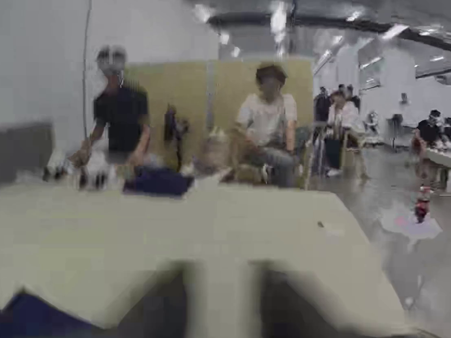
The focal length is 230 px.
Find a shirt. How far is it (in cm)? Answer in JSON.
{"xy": [263, 119], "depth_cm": 180.6}
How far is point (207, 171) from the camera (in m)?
2.005
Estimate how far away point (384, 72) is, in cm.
590.0
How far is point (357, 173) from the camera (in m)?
3.071
